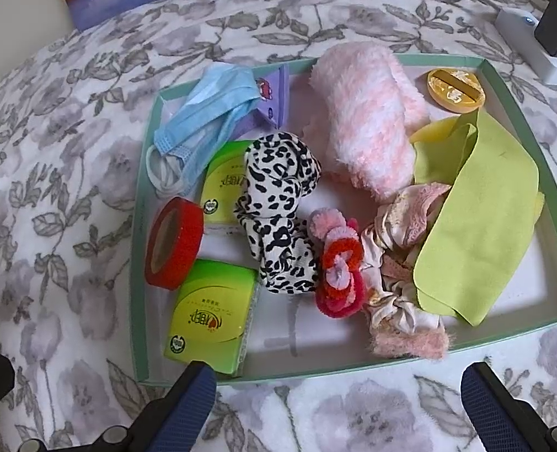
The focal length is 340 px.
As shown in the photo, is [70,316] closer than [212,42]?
Yes

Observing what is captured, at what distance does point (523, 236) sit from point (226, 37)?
1.147 feet

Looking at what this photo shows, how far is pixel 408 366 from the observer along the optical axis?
18.2cm

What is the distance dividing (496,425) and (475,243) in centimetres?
12.0

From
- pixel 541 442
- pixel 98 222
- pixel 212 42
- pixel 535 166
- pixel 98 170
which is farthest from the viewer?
pixel 212 42

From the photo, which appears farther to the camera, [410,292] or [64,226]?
[64,226]

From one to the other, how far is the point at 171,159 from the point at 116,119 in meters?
0.124

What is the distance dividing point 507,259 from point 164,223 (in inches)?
8.71

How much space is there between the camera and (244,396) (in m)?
0.192

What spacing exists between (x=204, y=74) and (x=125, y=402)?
244mm

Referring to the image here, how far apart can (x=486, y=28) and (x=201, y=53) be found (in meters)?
0.329

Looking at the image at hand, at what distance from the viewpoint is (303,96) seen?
0.263 m

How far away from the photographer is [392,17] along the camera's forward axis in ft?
1.050

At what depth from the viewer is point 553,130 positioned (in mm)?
236

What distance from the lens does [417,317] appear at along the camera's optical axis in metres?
0.162

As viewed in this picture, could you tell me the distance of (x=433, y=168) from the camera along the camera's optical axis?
0.185m

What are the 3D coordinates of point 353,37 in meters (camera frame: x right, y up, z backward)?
(0.069, 0.200, -0.311)

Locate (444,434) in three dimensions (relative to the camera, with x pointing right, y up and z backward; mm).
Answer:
(98, -126, -160)

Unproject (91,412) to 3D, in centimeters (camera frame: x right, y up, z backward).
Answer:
(-15.0, -13.2, -20.2)

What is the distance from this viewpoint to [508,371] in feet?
0.550

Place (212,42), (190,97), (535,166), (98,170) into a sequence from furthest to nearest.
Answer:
(212,42) → (98,170) → (190,97) → (535,166)

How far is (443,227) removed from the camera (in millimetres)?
159

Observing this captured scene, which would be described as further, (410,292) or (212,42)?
(212,42)
